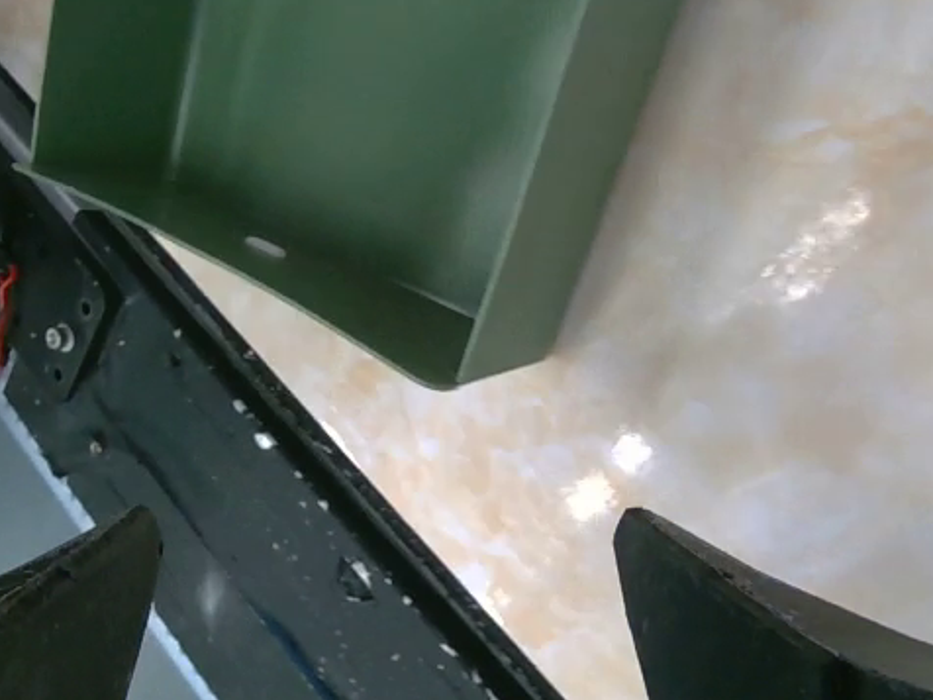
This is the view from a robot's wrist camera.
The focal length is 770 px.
fingertips to the green tray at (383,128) under 7 cm?
Answer:
no
